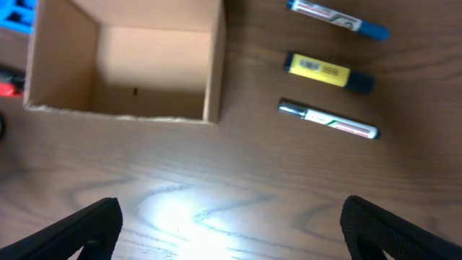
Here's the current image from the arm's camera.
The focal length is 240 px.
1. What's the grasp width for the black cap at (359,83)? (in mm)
32 mm
